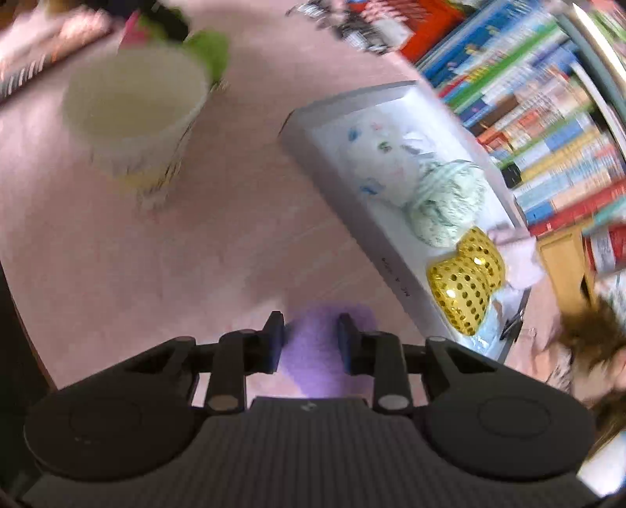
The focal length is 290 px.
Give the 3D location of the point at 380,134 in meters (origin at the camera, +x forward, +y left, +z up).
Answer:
(0.229, -0.060, 0.096)

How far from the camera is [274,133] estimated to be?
0.238m

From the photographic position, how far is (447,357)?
74mm

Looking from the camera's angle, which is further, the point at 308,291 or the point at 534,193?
the point at 534,193

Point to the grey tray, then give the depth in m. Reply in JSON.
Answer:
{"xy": [352, 203], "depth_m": 0.215}

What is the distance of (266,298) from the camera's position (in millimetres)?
194

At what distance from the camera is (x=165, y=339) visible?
0.160 m

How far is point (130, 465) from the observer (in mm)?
32

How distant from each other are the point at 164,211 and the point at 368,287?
163mm

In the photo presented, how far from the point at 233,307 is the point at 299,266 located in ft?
0.185

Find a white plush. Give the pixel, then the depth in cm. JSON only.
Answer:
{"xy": [387, 156], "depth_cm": 22.5}

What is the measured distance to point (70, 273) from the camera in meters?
0.144

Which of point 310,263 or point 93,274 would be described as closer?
point 93,274

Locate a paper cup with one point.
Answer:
(137, 113)

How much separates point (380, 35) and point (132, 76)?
402 millimetres

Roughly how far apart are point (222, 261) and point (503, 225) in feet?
1.161

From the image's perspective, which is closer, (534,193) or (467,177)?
(467,177)

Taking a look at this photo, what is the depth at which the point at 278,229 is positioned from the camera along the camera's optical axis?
0.213 m

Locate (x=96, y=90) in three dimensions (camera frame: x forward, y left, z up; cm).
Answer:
(10.5, 11.0, 8.3)

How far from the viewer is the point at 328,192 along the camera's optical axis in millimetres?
228
